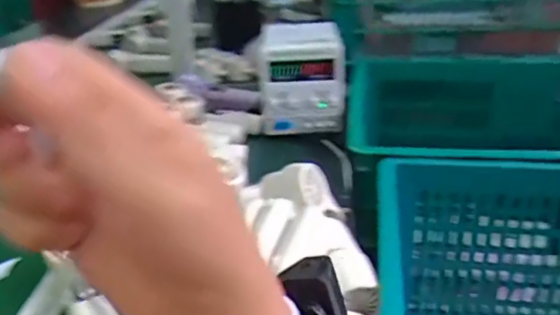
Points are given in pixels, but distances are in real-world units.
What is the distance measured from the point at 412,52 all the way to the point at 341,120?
0.34 metres

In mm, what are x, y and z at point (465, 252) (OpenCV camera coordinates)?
(252, 128, 727)

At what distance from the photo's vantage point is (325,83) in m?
0.81

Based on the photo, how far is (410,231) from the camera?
736 mm

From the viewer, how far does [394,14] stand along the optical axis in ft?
3.73

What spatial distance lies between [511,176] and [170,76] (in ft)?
2.73

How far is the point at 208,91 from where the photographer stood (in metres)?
0.97

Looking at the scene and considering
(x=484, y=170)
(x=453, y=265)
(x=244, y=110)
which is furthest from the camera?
(x=244, y=110)

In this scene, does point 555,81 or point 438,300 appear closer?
point 438,300

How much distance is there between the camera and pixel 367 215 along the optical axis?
0.73 metres

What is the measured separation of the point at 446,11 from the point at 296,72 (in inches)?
14.26

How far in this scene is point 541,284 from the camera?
746 mm

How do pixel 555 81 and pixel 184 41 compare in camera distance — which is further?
pixel 184 41

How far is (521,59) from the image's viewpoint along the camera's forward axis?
3.447 feet

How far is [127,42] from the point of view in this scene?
1.48 meters

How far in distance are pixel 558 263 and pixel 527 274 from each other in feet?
0.14

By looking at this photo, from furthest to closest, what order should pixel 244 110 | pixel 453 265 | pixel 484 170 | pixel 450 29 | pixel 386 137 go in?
1. pixel 386 137
2. pixel 450 29
3. pixel 244 110
4. pixel 453 265
5. pixel 484 170

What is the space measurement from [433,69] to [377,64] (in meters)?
0.10

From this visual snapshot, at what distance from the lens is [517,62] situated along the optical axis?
105.3 cm

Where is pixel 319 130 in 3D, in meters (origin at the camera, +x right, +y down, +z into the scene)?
(0.064, -0.043, 0.863)

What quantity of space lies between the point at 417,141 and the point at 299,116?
1.231 ft

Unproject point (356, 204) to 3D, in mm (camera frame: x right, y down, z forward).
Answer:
(103, 63, 721)

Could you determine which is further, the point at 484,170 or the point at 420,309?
the point at 420,309
